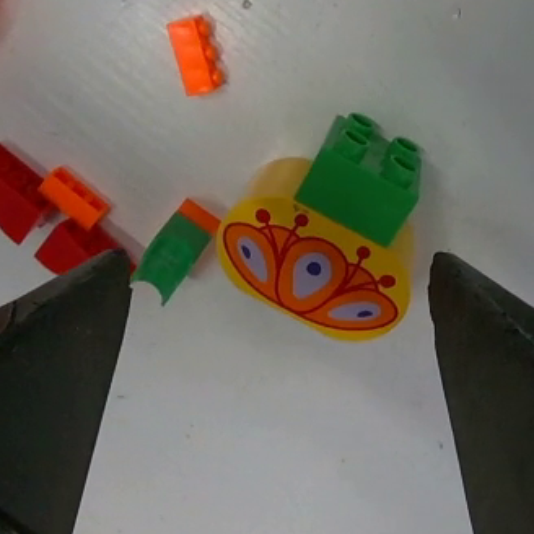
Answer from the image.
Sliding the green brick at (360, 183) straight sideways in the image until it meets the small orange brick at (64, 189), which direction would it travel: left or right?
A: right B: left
B
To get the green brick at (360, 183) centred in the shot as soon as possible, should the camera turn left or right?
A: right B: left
A
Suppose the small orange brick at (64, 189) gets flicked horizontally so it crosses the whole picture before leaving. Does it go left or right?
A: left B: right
B
